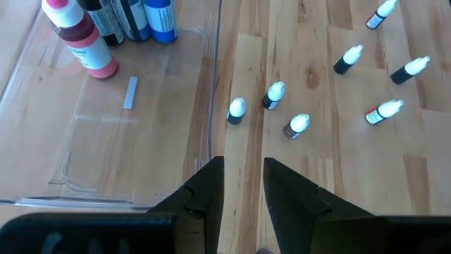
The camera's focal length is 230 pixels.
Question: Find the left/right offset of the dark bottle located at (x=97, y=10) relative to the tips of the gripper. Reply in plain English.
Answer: Approximately 0.156m left.

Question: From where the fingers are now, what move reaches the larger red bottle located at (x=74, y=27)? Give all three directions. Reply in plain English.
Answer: Move 0.152m left, 0.073m up and 0.132m forward.

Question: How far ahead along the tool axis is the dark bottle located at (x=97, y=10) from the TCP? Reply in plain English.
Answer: Still 0.186m.

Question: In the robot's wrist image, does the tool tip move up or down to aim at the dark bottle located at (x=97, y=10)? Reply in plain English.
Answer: Up from the camera's view.

